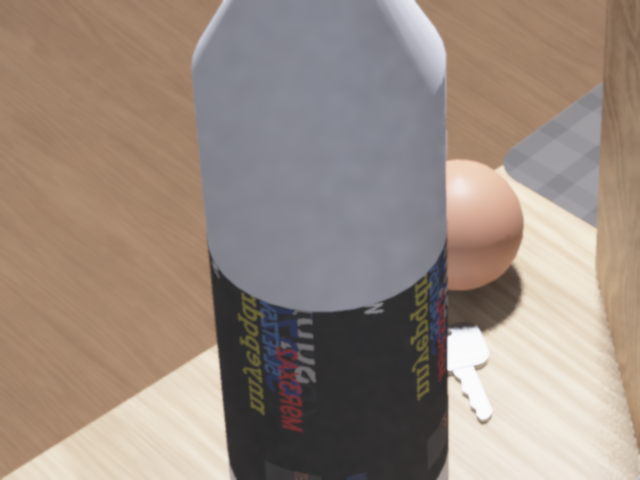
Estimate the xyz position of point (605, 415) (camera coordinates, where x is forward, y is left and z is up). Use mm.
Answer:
(1083, -120, -74)

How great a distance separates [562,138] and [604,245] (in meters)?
0.113

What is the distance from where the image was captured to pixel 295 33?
85.2 centimetres

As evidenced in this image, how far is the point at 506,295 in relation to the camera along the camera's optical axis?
1.138 meters

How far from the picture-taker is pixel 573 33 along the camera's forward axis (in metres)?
2.397

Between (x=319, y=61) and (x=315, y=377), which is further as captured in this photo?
(x=315, y=377)

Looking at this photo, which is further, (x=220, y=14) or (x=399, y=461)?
(x=399, y=461)

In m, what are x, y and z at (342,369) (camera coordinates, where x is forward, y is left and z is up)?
(0.934, -0.008, -0.047)

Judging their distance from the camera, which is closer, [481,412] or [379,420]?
[379,420]

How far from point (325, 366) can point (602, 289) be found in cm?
23.4

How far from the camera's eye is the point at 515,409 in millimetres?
1088

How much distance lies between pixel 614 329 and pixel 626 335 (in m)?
0.032

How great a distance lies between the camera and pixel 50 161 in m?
2.293

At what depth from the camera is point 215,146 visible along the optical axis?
886 millimetres

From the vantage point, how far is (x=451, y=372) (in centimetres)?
110.3

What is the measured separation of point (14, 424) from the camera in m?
2.059

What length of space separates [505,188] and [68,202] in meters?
1.173

